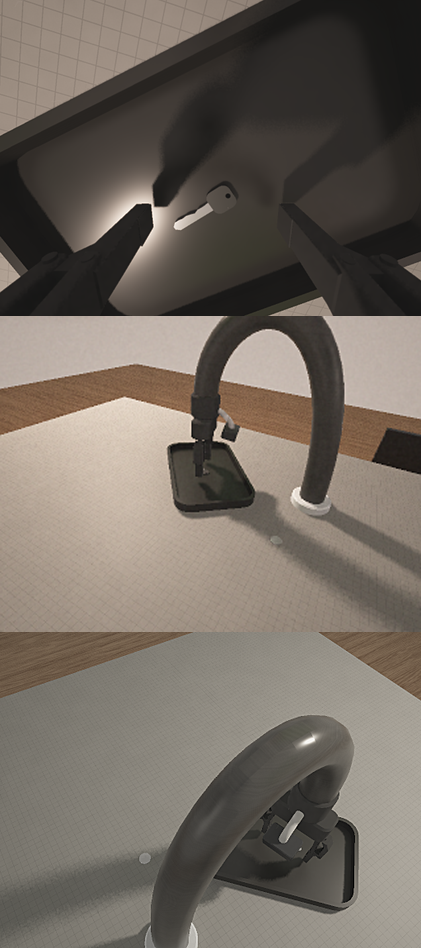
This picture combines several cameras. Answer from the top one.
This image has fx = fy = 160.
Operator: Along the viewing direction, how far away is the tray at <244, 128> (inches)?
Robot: 4 inches
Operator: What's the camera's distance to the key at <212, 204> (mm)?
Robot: 118 millimetres
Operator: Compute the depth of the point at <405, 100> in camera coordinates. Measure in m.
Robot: 0.11 metres
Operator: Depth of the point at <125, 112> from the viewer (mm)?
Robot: 108 millimetres
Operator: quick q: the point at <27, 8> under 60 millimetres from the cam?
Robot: no
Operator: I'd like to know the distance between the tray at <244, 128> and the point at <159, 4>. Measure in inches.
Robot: 4 inches
